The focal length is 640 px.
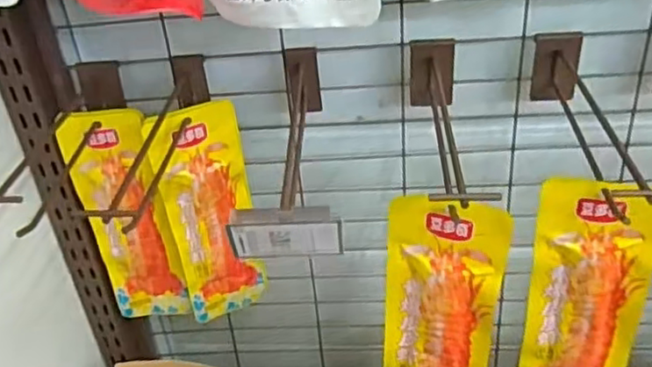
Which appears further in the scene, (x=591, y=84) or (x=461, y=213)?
(x=591, y=84)

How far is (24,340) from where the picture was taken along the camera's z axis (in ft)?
1.824

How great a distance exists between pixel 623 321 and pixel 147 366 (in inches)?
18.31

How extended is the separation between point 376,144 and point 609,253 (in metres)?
0.240

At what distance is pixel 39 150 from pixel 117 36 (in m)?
0.119

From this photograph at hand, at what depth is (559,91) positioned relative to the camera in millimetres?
510

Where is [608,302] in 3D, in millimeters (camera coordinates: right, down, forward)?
(193, 80, 459)

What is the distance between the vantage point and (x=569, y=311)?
0.473 m

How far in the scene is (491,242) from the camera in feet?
1.321

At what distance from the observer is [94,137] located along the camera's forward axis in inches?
20.55

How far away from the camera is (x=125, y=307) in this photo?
0.631 m

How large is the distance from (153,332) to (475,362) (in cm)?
43.9

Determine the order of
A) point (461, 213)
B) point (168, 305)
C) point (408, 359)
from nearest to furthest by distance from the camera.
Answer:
point (461, 213)
point (408, 359)
point (168, 305)

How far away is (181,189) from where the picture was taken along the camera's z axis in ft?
1.766

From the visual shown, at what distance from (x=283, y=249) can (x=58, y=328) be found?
0.348 meters

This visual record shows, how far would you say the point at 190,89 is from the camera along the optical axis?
52.6 centimetres

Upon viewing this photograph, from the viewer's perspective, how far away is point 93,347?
2.231 feet

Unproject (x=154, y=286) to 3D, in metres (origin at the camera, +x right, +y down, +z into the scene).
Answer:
(-0.165, 0.097, 0.624)

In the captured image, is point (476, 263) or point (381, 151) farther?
point (381, 151)

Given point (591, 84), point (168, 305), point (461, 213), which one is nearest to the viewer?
point (461, 213)

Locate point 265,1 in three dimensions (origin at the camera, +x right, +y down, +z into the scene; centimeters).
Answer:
(-3.1, -9.2, 31.6)

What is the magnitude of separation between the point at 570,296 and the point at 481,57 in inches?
8.46

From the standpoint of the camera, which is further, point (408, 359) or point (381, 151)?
point (381, 151)
